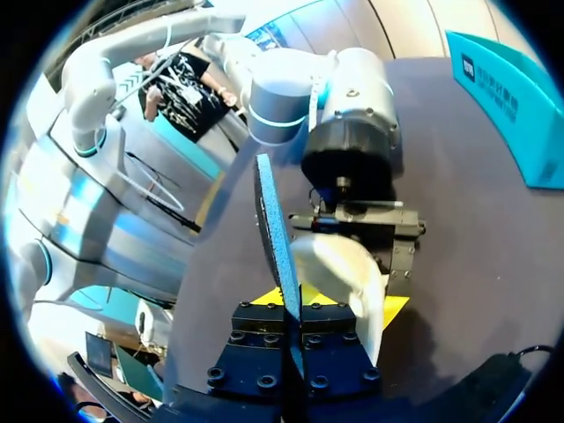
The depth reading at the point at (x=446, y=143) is 19.7 cm.
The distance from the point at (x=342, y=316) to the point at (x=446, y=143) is 29.2 cm.
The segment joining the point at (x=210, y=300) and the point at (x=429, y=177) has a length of 39.7 cm.
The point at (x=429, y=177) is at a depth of 19.4 cm.
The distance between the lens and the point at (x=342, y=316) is 7.4 cm.
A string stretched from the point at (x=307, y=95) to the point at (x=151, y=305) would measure 178.6 cm.
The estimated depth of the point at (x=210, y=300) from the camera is 28.4 cm.
